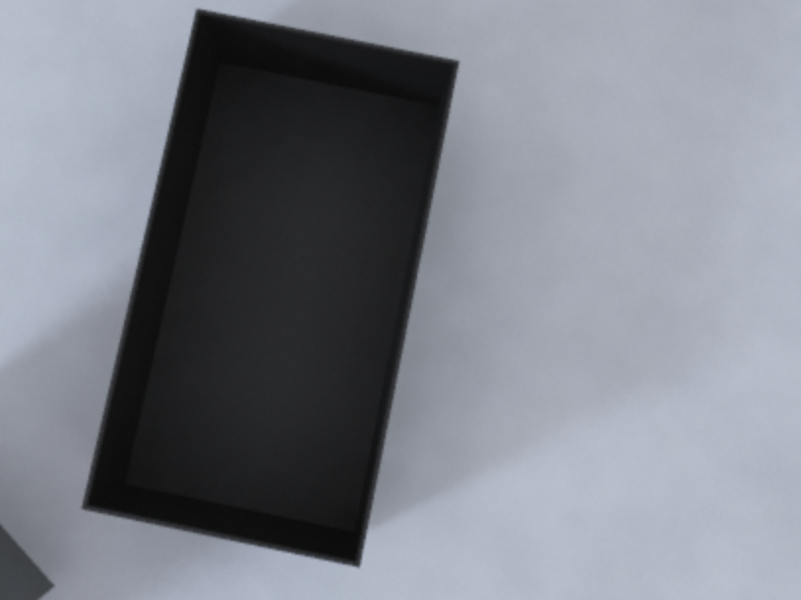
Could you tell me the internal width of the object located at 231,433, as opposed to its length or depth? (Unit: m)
about 0.091 metres
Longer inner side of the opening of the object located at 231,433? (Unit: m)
about 0.172 metres
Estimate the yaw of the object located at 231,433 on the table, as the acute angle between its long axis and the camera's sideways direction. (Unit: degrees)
about 79°
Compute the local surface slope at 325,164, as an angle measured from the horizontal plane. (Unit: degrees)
about 0°
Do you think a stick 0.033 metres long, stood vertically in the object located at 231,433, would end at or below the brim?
yes
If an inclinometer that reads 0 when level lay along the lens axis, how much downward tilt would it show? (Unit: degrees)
about 86°
